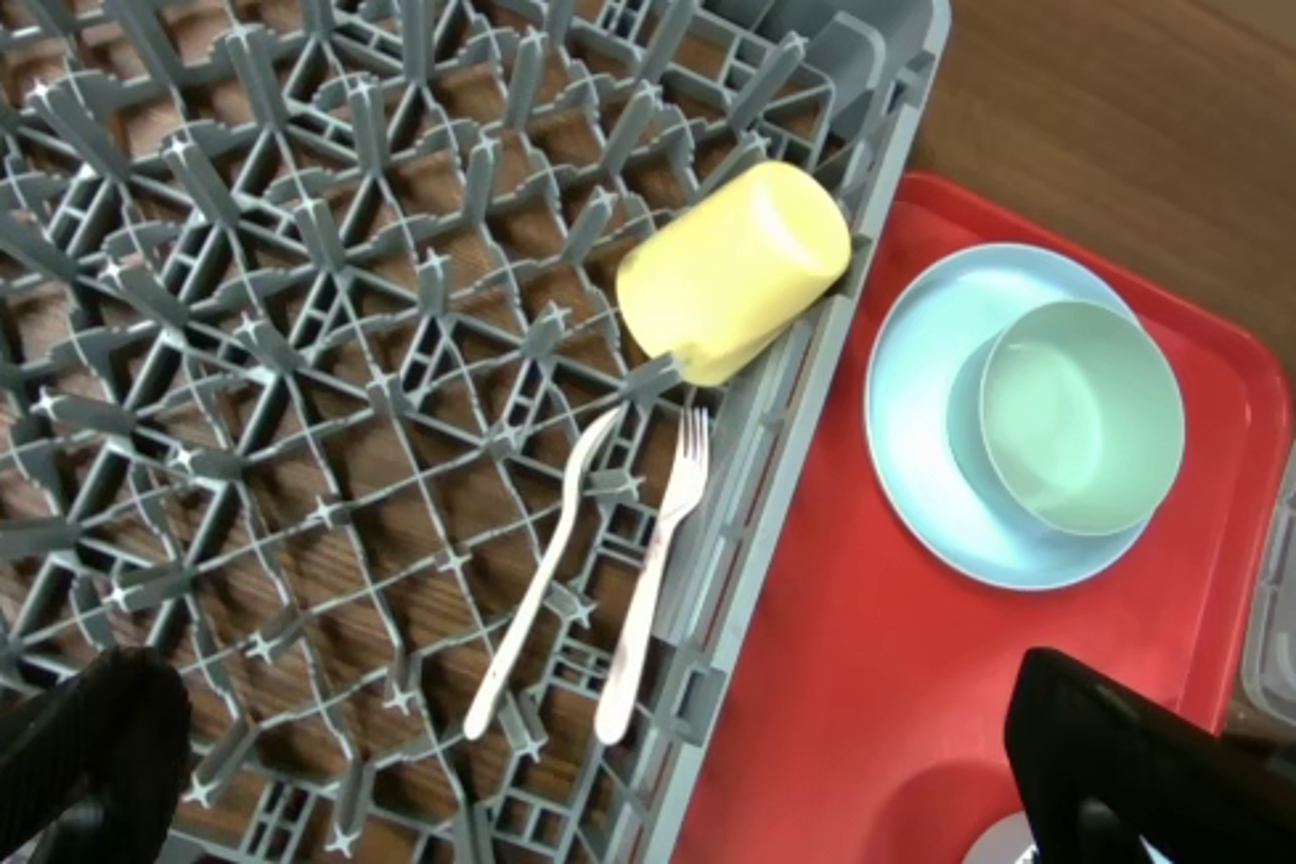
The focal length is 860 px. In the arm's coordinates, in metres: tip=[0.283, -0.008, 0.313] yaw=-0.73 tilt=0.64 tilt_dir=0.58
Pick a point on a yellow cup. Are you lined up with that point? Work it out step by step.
Yellow cup: at (738, 269)
Where the gripper would land if lowered vertically: (469, 565)
Error right in the image ≈ 0.102 m
Error up in the image ≈ 0.123 m
Image right, in the arm's axes = (cos(yaw), sin(yaw)) = (cos(-0.73), sin(-0.73)) = (0.745, -0.667)
Image up, in the arm's axes = (-sin(yaw), cos(yaw)) = (0.667, 0.745)
Move = error right * image right + error up * image up = 0.102 * (0.745, -0.667) + 0.123 * (0.667, 0.745) = (0.158, 0.024) m
New position = tip + move = (0.283, -0.008) + (0.158, 0.024) = (0.441, 0.016) m
Distance to move = sqrt(0.158^2 + 0.024^2) = 0.160 m
Lined up (within 0.02 m)? 0.160 >= 0.02, so no
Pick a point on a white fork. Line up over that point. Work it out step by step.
White fork: at (655, 576)
Where the gripper would land if lowered vertically: (469, 565)
Error right in the image ≈ 0.084 m
Error up in the image ≈ -0.004 m
Image right, in the arm's axes = (cos(yaw), sin(yaw)) = (cos(-0.73), sin(-0.73)) = (0.745, -0.667)
Image up, in the arm's axes = (-sin(yaw), cos(yaw)) = (0.667, 0.745)
Move = error right * image right + error up * image up = 0.084 * (0.745, -0.667) + (-0.004) * (0.667, 0.745) = (0.060, -0.059) m
New position = tip + move = (0.283, -0.008) + (0.060, -0.059) = (0.343, -0.067) m
Distance to move = sqrt(0.060^2 + (-0.059)^2) = 0.084 m
Already lined up (within 0.02 m)? 0.084 >= 0.02, so no
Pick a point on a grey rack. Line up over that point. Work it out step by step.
Grey rack: at (147, 308)
Where the gripper would land if lowered vertically: (469, 565)
Error right in the image ≈ -0.140 m
Error up in the image ≈ 0.108 m
Image right, in the arm's axes = (cos(yaw), sin(yaw)) = (cos(-0.73), sin(-0.73)) = (0.745, -0.667)
Image up, in the arm's axes = (-sin(yaw), cos(yaw)) = (0.667, 0.745)
Move = error right * image right + error up * image up = -0.140 * (0.745, -0.667) + 0.108 * (0.667, 0.745) = (-0.032, 0.174) m
New position = tip + move = (0.283, -0.008) + (-0.032, 0.174) = (0.251, 0.166) m
Distance to move = sqrt((-0.032)^2 + 0.174^2) = 0.177 m
Already lined up (within 0.02 m)? 0.177 >= 0.02, so no
